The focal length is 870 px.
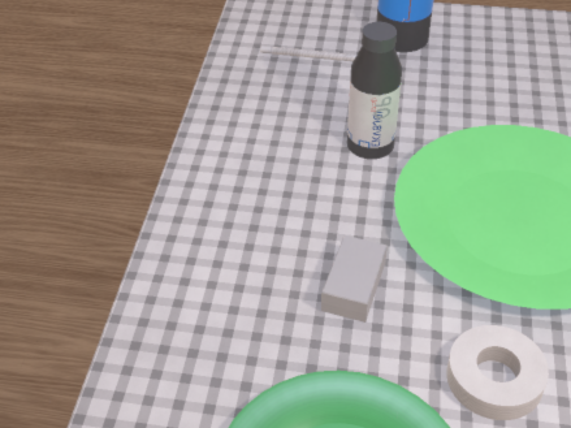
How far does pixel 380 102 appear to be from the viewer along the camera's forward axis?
79.3 cm

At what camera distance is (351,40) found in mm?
984

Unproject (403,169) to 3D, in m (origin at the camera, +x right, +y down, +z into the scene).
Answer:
(0.109, -0.041, 0.804)

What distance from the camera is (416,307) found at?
717mm

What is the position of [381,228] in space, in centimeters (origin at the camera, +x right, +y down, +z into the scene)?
(8.5, 1.3, 77.9)

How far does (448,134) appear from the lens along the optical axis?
83.8cm

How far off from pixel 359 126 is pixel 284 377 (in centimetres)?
26.5

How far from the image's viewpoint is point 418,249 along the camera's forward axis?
735 millimetres

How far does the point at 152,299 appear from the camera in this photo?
28.48 inches

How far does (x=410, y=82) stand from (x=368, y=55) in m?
0.168

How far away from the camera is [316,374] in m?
0.655

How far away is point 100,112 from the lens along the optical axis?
2000 mm

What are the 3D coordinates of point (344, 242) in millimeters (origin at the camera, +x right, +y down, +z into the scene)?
(49, 24, 734)

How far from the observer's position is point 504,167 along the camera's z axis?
2.712ft
